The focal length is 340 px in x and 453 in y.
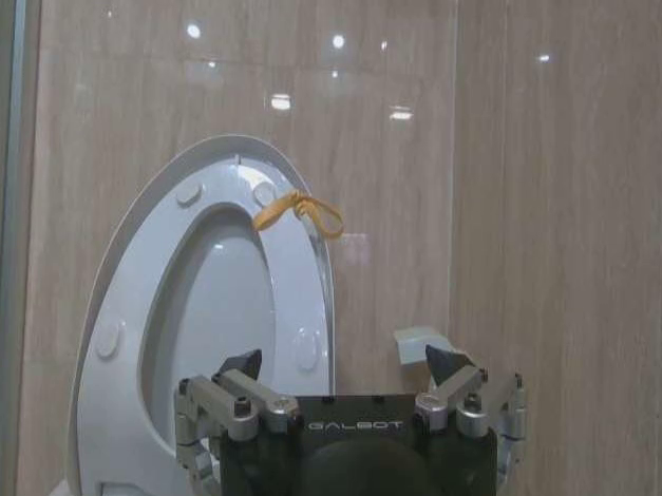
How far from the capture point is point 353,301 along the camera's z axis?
0.671 metres

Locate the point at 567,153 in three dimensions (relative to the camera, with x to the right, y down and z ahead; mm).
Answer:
(251, -75, 359)

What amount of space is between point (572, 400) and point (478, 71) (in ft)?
1.481

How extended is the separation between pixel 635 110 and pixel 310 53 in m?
0.593

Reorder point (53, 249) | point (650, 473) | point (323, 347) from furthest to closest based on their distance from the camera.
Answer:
point (53, 249)
point (323, 347)
point (650, 473)

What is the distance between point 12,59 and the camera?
2.402 feet

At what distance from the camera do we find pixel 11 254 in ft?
2.317

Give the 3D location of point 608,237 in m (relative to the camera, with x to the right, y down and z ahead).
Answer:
(0.244, -0.007, 0.295)

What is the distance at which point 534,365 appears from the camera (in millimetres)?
395

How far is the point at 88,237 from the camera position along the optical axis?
704 millimetres

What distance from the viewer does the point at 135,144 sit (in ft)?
2.384

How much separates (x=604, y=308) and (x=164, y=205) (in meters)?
0.597

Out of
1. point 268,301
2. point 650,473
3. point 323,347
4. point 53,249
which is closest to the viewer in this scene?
point 650,473

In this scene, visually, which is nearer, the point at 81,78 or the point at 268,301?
the point at 268,301

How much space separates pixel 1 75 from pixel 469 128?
3.138 feet

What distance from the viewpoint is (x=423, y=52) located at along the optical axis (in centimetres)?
72.6

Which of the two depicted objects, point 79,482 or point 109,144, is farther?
point 109,144

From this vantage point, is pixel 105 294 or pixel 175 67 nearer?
pixel 105 294

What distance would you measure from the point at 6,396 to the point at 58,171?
0.354 meters

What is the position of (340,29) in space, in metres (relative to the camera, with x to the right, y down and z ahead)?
(0.020, -0.356, 0.741)

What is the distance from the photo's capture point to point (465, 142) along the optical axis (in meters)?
0.658

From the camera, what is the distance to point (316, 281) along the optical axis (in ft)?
1.711

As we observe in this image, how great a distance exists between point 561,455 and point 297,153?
0.572 m
